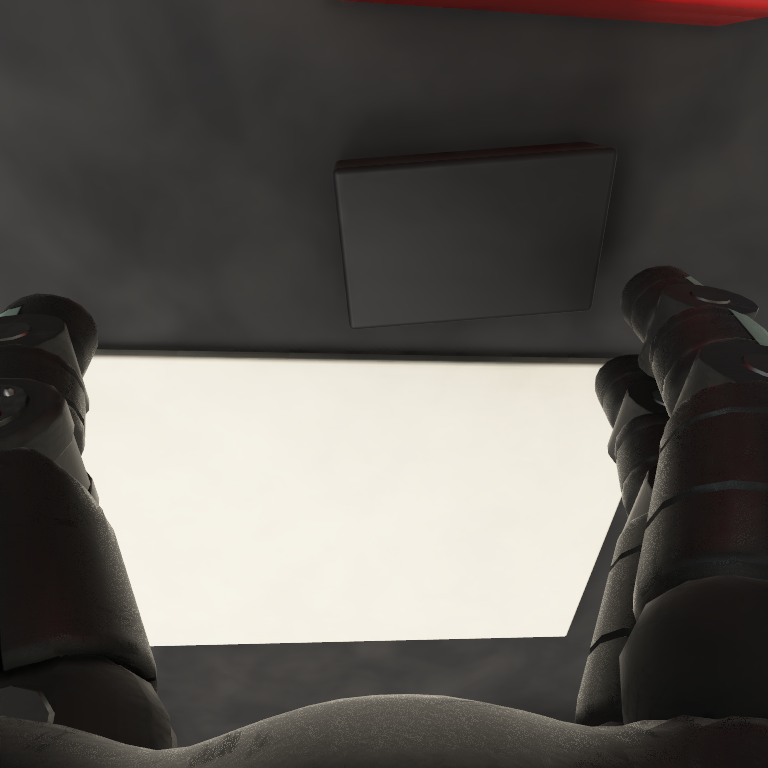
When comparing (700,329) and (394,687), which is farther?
(394,687)

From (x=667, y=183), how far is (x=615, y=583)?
157mm

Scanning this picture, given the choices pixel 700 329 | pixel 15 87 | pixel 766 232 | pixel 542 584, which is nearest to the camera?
pixel 700 329

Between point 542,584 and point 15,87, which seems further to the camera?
point 542,584

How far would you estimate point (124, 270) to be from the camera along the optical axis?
187 mm

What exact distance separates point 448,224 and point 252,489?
0.154 m

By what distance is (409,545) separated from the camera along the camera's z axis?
0.861ft

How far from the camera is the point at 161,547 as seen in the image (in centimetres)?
25.3

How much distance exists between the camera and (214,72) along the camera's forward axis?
0.513ft

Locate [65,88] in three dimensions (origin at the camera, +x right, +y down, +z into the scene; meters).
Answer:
(-0.102, -0.095, 0.156)

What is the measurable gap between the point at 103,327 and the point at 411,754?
0.688 feet

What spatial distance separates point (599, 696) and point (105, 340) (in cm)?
20.6

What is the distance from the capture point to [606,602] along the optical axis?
89 mm

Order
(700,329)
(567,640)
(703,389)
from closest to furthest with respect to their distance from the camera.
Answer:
(703,389) → (700,329) → (567,640)

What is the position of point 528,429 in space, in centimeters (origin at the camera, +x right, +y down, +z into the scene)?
(6.7, 2.1, 22.7)

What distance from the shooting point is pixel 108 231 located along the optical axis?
0.179 m

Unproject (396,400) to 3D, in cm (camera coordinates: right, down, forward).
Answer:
(0.6, 0.7, 21.5)

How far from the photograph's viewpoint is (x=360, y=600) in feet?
0.932

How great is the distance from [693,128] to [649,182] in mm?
21

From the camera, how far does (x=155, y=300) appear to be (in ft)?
0.636

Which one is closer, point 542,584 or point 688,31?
point 688,31

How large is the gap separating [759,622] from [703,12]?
0.165 metres

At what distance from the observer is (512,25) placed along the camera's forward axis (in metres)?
0.154
